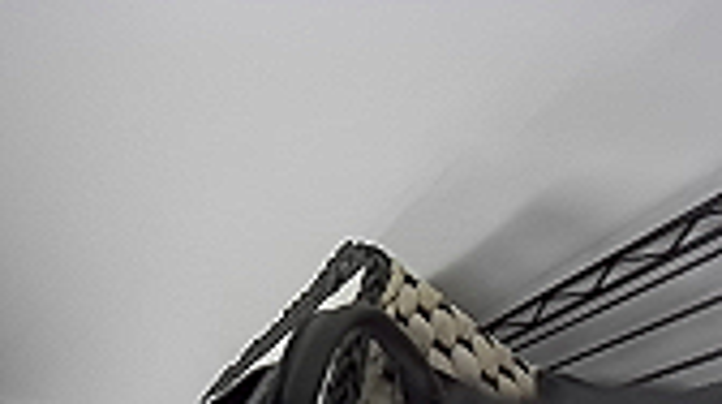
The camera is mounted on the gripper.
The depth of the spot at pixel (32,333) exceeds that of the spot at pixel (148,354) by 118 millimeters.
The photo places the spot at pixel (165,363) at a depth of 635 millimeters.
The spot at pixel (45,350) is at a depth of 777 millimeters.
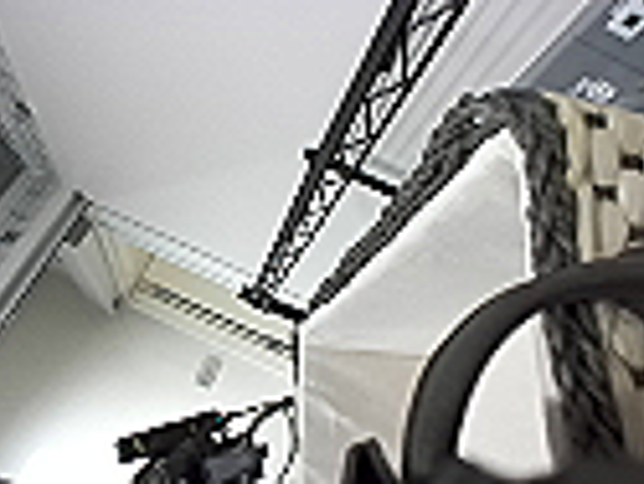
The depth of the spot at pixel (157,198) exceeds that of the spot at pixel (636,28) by 912 millimeters.
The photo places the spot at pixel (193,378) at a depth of 2796 millimeters.
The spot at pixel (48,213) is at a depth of 1512 millimeters.
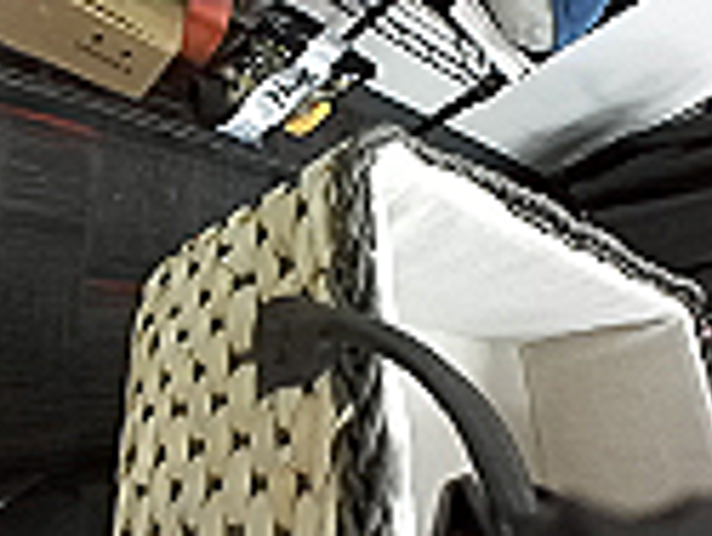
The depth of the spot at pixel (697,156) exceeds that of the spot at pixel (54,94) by 586 millimeters.
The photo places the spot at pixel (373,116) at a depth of 1578 millimeters.
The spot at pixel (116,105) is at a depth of 845 millimeters.
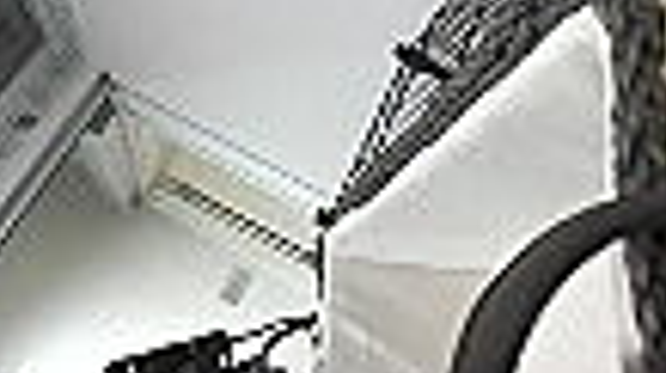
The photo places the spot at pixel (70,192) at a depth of 2834 millimeters.
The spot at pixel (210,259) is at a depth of 2925 millimeters.
